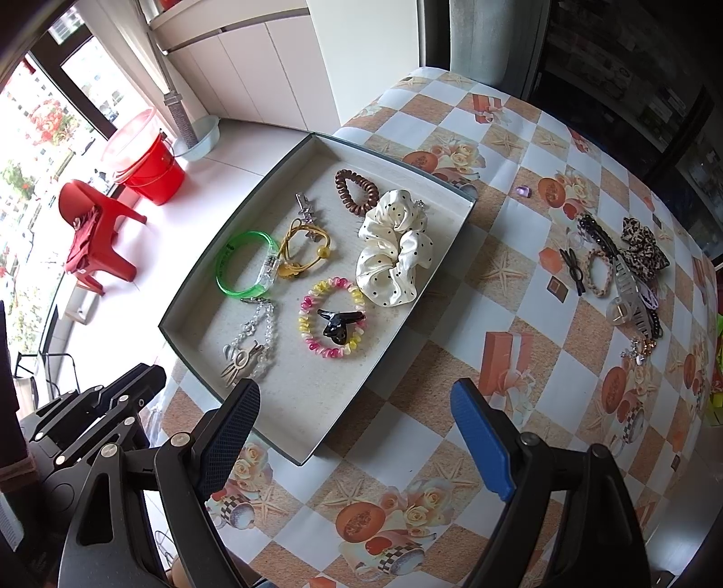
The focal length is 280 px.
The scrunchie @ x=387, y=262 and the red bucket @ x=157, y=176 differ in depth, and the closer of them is the scrunchie.
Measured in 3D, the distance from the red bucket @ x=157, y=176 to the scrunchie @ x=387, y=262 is 139.7 centimetres.
